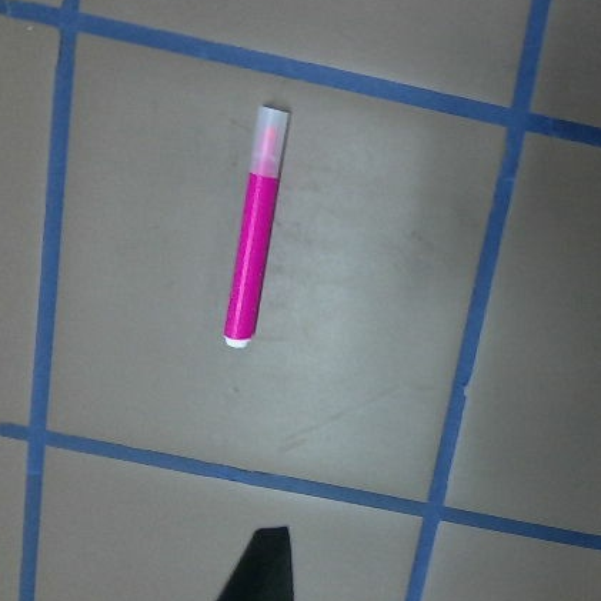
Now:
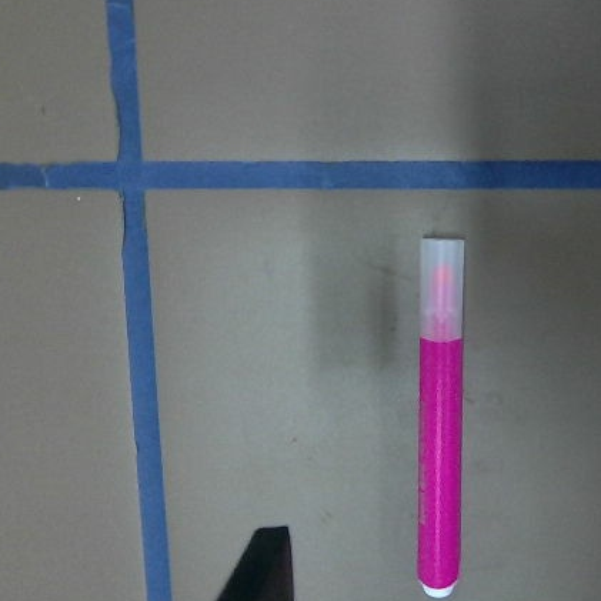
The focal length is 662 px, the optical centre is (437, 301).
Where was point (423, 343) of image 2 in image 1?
[250, 176]
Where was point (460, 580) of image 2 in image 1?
[253, 340]
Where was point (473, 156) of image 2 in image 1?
[303, 58]
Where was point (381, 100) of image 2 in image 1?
[250, 6]
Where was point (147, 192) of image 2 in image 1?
[79, 34]
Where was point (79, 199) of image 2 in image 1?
[30, 27]
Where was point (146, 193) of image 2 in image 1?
[78, 34]
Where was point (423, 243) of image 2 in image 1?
[260, 108]
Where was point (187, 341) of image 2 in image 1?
[91, 144]
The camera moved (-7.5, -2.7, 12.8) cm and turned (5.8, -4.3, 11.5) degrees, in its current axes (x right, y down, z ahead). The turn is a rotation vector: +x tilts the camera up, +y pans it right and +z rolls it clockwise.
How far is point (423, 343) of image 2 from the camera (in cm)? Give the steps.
In image 1: (250, 176)
Lens distortion: small
Without the rotation = (250, 176) rotated by (-5.8, 4.3, -11.5) degrees = (290, 279)
Disparity in x = 290 - 423 = -133 px
Pixels from centre = 290 - 437 = -147 px
Depth = (focal length * move right - pixels from centre * move ahead) / disparity = (662 * (-7.5) - (-147) * 12.8) / (-133) = (-4965 - (-1881.6)) / (-133) = -3083.4 / (-133) = 23.2 cm
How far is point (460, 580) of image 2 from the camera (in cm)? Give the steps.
In image 1: (253, 340)
Lens distortion: small
Without the rotation = (253, 340) rotated by (-5.8, 4.3, -11.5) degrees = (321, 437)
Disparity in y = 437 - 580 = -143 px
Pixels from centre = 437 - 301 = 136 px
Depth = (focal length * move down - pixels from centre * move ahead) / disparity = (662 * (-2.7) - 136 * 12.8) / (-143) = (-1787.4 - 1740.8) / (-143) = -3528.2 / (-143) = 24.7 cm
